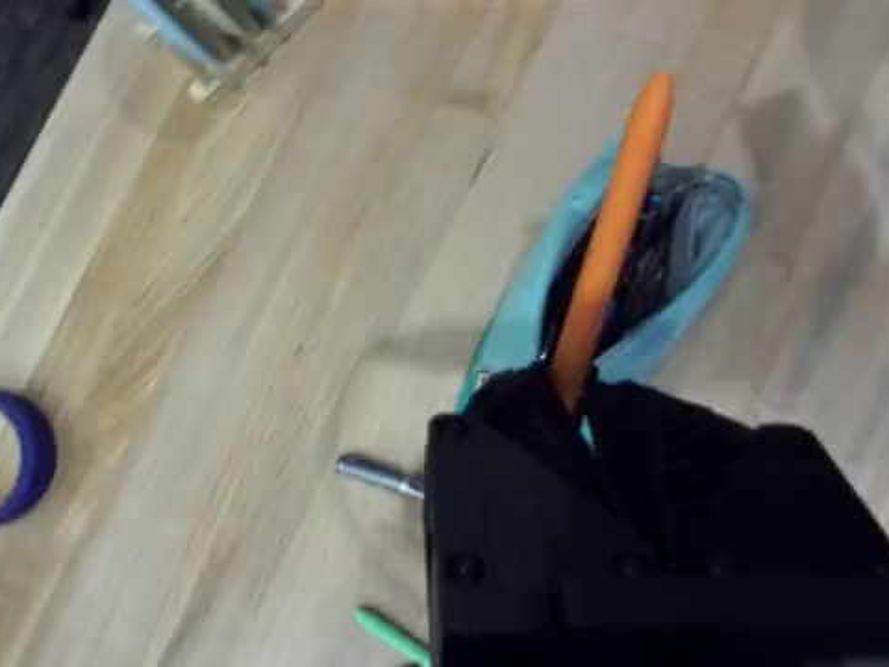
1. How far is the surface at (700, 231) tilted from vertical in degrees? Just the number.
26
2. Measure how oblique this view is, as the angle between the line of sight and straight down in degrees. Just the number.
9
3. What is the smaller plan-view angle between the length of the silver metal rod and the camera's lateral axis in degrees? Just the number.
17
